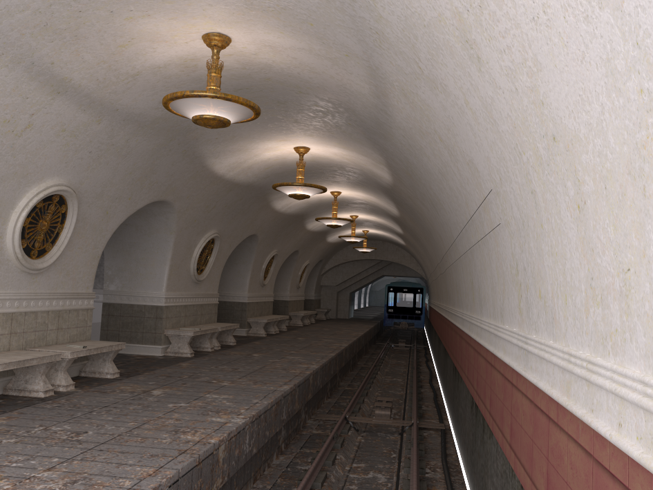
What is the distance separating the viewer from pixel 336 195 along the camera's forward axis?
627 inches

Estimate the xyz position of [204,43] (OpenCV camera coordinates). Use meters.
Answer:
(-1.30, -2.15, 6.57)

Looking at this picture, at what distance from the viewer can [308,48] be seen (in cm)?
617

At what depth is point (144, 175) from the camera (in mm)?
9434

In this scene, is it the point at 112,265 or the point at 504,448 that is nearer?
the point at 504,448

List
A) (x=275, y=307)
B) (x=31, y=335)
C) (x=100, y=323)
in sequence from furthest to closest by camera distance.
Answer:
(x=275, y=307) → (x=100, y=323) → (x=31, y=335)

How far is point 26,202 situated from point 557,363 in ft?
21.4

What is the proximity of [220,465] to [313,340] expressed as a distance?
38.5ft

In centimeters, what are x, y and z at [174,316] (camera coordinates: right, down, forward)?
(-312, 148, 1261)

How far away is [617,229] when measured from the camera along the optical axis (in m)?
1.98

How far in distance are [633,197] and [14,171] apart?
6.79m

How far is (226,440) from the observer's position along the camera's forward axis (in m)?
5.93

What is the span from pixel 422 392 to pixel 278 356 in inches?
183

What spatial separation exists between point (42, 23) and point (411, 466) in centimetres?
687

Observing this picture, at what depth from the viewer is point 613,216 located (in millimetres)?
2002

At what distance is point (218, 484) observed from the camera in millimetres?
5702

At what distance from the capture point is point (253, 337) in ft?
57.0

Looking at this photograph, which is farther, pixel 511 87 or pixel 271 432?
pixel 271 432

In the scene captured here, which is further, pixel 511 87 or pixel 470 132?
pixel 470 132

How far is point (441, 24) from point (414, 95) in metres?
1.82

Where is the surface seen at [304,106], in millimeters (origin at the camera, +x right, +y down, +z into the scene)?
(-308, -1926, 8562)

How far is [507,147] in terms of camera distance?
341cm

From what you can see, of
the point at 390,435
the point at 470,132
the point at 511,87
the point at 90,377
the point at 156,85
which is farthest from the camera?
the point at 390,435
